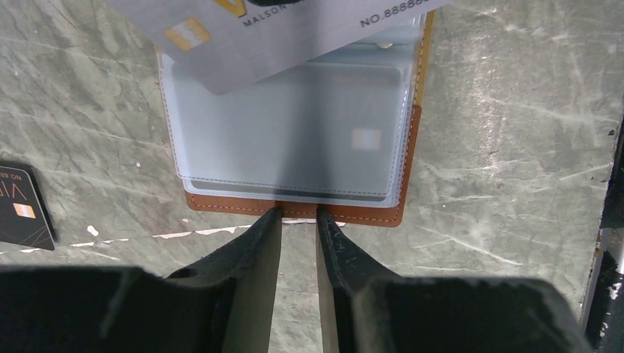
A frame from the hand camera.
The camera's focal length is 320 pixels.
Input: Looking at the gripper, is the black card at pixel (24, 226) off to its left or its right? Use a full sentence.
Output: The side of the gripper that the black card at pixel (24, 226) is on is the left.
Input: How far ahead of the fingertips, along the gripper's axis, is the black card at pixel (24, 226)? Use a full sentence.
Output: Along the tool axis, the black card at pixel (24, 226) sits beyond the tool tip by 1.0cm.
